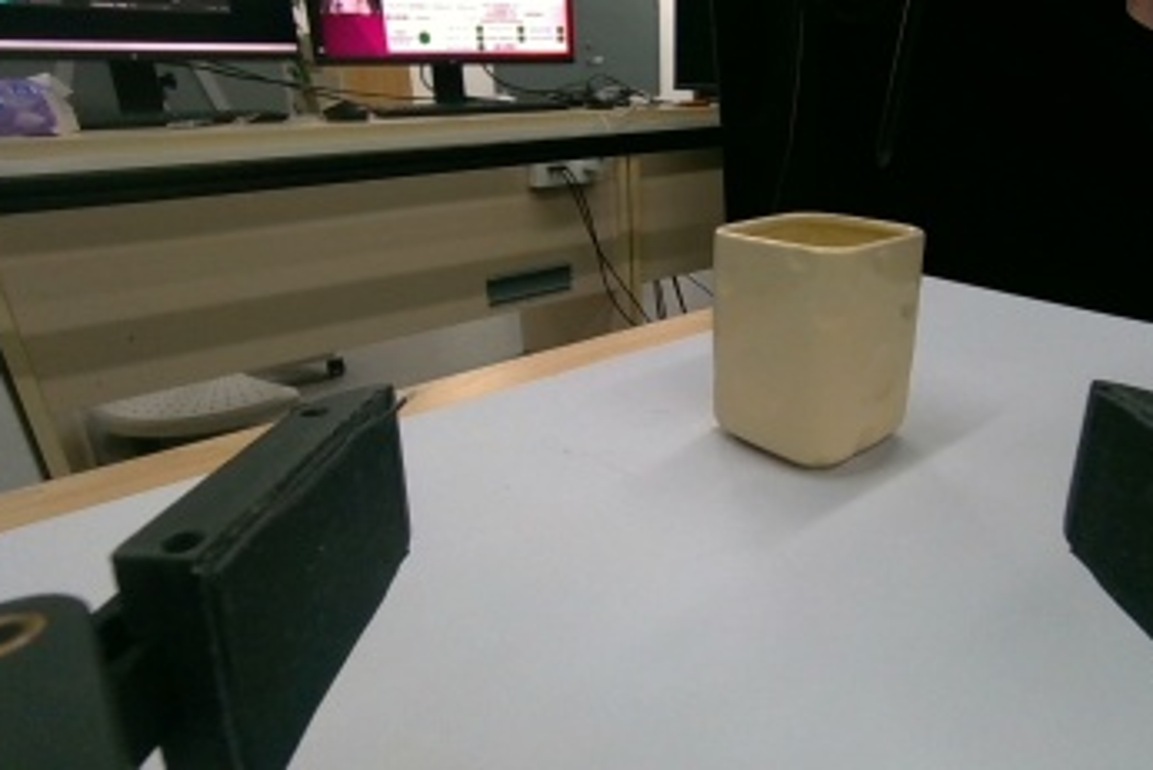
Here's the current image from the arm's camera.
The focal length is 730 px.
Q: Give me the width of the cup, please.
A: Approximately 3.8 inches
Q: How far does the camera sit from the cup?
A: Approximately 12.2 inches
